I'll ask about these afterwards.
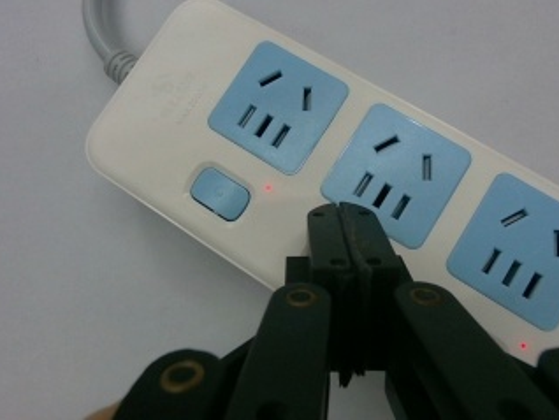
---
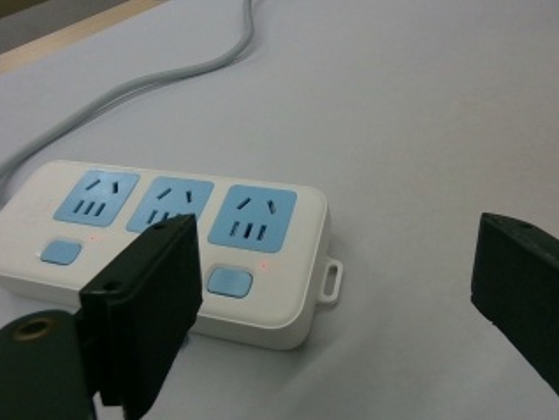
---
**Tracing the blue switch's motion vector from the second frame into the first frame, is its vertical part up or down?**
up

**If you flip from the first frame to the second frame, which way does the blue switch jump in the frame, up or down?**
down

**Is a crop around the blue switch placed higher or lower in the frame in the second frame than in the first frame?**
lower

